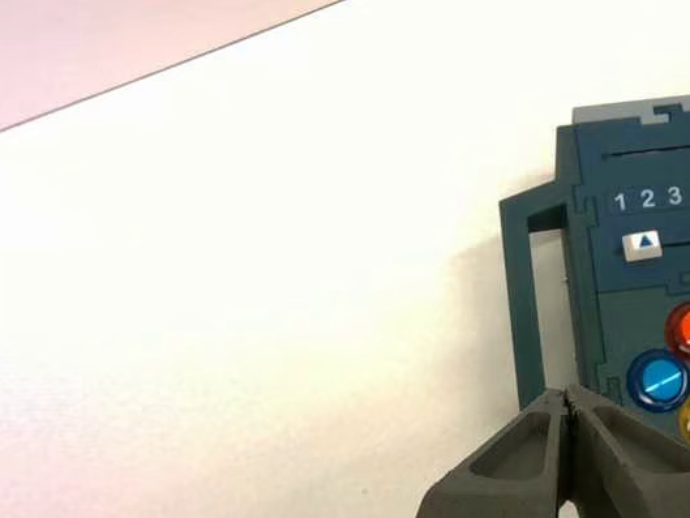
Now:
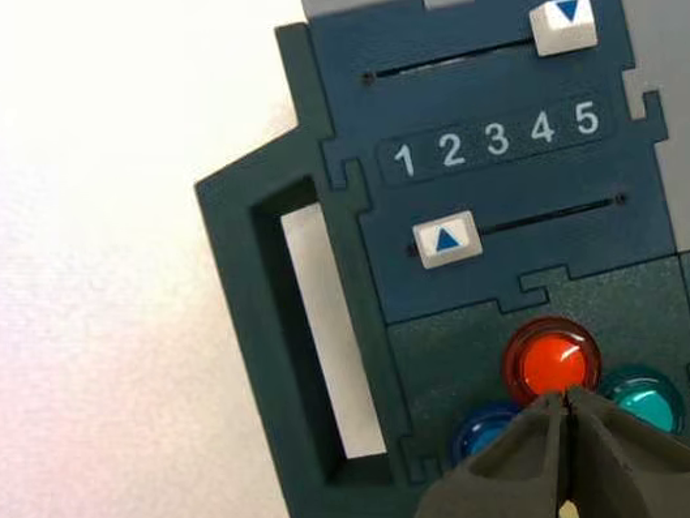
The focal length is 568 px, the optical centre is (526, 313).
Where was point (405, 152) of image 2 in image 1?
[621, 196]
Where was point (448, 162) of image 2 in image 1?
[645, 205]
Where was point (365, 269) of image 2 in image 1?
[590, 259]
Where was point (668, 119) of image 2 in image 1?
out of view
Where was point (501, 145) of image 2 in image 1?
[677, 199]
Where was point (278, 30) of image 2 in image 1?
[558, 128]
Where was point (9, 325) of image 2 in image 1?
[319, 295]
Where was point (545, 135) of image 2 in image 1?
out of view
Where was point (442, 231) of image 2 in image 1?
[644, 236]
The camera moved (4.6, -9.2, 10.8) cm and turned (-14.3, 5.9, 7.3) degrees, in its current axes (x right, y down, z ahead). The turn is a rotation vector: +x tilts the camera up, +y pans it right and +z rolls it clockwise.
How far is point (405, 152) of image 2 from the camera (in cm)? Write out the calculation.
Match in image 1: (621, 196)
Lens distortion: small
With the camera's turn undone = (621, 196) rotated by (14.3, -5.9, -7.3) degrees = (541, 31)
Parallax in x = 541 - 405 = 136 px
Pixels from centre = 541 - 526 = 15 px
Depth = (focal length × move right - pixels from centre × move ahead) / parallax = (568 × 4.6 - 15 × 10.8) / 136 = (2612.8 - 162) / 136 = 2450.8 / 136 = 18.0 cm
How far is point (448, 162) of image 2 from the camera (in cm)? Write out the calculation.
Match in image 1: (645, 205)
Lens distortion: small
With the camera's turn undone = (645, 205) rotated by (14.3, -5.9, -7.3) degrees = (567, 39)
Parallax in y = 39 - 162 = -123 px
Pixels from centre = 39 - 313 = -274 px
Depth = (focal length × move down - pixels from centre × move ahead) / parallax = (568 × (-9.2) - (-274) × 10.8) / (-123) = (-5225.6 - (-2959.2)) / (-123) = -2266.4 / (-123) = 18.4 cm
